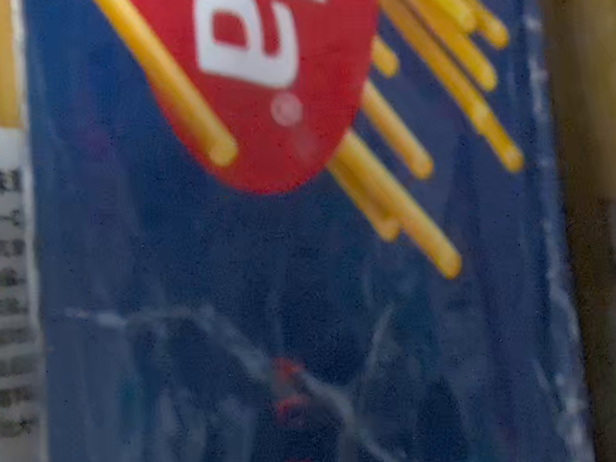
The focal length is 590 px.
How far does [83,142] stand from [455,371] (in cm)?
5.1

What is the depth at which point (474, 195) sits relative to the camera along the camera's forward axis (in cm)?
7.3

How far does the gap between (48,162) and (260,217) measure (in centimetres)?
2.6

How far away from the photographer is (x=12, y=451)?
0.309 feet

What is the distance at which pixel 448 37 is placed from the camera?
0.08 meters

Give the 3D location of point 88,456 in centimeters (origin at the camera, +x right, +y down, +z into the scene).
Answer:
(-2.5, 2.4, 6.7)

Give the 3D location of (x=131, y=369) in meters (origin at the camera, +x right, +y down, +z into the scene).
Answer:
(-0.020, 0.015, 0.068)

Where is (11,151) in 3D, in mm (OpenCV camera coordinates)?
(-49, -12, 101)

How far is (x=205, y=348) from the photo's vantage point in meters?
0.07

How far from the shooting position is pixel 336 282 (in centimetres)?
6.9

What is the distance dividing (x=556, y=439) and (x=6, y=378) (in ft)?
0.27

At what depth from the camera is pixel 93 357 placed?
6.8 cm

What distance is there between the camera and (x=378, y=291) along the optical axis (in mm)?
69

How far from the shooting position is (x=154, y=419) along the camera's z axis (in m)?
0.07

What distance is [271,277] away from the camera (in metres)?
0.07

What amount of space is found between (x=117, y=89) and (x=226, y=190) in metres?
0.02
